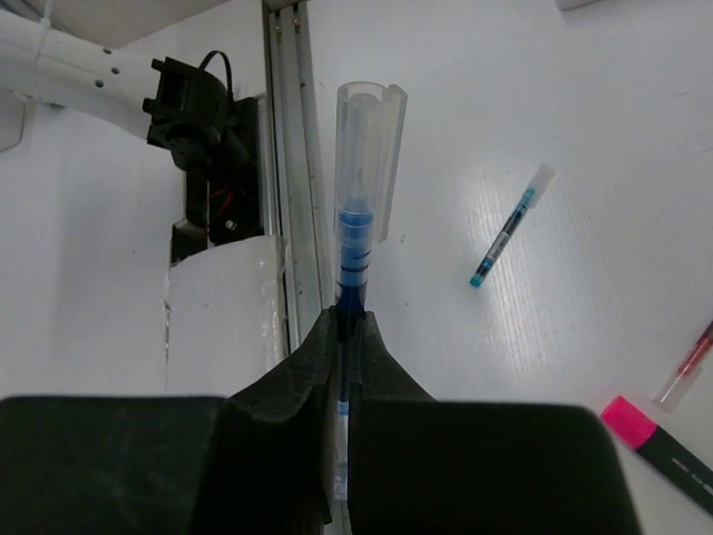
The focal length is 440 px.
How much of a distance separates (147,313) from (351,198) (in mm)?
501

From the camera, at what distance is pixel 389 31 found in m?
0.550

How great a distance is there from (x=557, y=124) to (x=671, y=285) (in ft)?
0.624

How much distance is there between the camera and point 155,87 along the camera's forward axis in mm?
405

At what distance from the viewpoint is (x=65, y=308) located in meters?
0.575

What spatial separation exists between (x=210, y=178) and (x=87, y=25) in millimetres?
381

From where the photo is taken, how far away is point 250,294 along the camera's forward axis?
48.8 cm

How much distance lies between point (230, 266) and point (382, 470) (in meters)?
0.503

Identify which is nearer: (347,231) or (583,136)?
(347,231)

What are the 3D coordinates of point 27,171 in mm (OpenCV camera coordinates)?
(-539, -148, 687)

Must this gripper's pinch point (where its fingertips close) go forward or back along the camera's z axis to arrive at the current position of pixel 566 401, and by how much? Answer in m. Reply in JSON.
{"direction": "forward", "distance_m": 0.220}

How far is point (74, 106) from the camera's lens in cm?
40.4

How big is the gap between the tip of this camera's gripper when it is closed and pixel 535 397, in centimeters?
29.0

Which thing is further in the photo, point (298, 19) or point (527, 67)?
point (298, 19)

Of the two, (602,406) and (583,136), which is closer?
(602,406)

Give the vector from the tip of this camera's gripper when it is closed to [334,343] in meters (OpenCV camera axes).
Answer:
(-0.002, 0.001, -0.036)

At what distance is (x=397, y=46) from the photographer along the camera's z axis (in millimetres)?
539

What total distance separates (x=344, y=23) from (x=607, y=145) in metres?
0.369

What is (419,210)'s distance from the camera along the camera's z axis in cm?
46.4

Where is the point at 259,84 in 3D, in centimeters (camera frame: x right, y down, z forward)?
(-14.4, -24.2, 58.4)

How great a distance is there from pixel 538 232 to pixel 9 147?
0.828m

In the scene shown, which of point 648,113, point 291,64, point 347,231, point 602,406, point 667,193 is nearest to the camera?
point 347,231

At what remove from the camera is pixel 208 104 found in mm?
431

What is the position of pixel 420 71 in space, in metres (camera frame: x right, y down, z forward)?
(0.064, -0.229, 0.517)

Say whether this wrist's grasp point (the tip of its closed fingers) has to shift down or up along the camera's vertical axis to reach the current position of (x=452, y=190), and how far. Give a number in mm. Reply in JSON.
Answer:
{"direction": "up", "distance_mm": 97}

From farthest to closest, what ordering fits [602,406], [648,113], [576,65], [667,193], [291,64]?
[291,64], [576,65], [648,113], [667,193], [602,406]

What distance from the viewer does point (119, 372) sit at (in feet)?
1.696
